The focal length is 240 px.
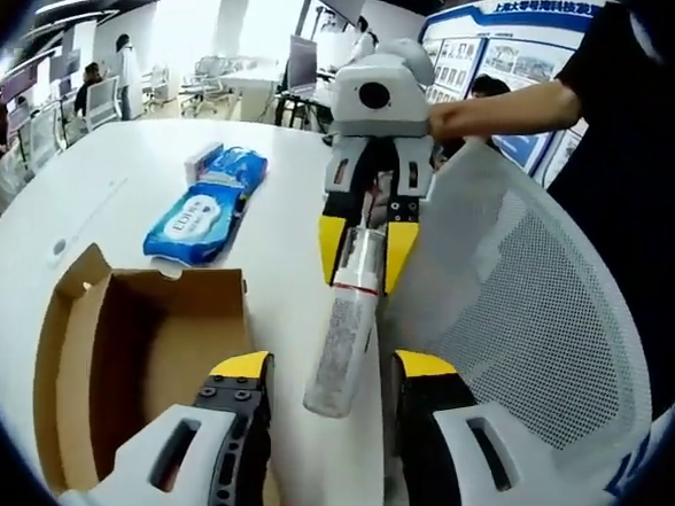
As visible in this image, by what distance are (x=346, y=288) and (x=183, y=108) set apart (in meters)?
4.265

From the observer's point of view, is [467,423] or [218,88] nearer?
[467,423]

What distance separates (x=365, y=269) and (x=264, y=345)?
0.185m

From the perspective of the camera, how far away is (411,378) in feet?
0.275

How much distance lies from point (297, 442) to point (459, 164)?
41.9cm

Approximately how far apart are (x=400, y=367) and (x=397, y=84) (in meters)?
0.176

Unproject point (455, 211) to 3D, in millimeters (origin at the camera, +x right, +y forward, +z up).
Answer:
(163, 304, 56)

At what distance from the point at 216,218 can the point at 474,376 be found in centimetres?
40.0

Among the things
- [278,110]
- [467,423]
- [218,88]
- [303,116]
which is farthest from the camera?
[218,88]

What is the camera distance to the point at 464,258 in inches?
10.57

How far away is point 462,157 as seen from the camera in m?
0.314

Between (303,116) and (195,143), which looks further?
(303,116)

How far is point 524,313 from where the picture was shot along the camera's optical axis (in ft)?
0.589

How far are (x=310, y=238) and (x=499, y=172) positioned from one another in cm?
31.0

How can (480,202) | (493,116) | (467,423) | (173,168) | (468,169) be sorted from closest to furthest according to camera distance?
(467,423)
(493,116)
(480,202)
(468,169)
(173,168)

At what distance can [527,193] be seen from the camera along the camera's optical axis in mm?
210

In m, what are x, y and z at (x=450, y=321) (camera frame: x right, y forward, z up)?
(0.131, 0.251, -0.080)

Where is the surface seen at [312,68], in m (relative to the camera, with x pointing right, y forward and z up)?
(-0.111, 0.870, 0.846)

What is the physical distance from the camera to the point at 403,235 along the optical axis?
152 millimetres

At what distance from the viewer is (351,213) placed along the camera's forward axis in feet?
0.567

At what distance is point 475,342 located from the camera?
0.695 feet

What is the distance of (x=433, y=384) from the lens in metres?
0.077

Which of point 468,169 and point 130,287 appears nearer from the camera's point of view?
point 130,287
